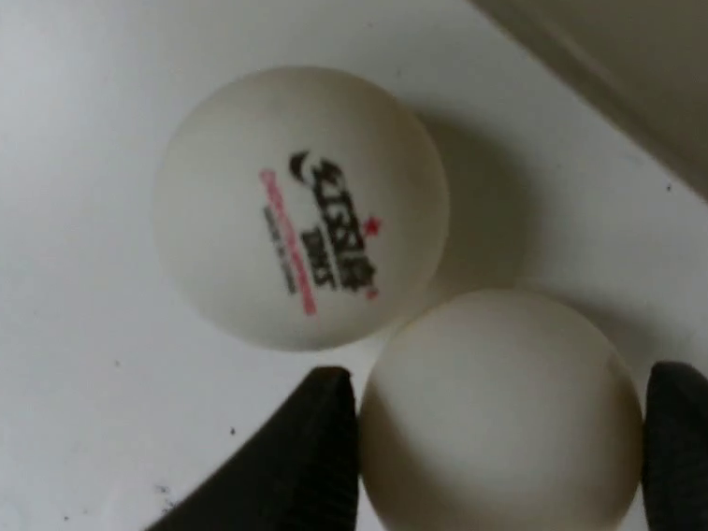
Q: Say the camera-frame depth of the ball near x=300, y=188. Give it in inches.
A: 4 inches
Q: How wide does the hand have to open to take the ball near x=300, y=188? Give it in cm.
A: 4 centimeters
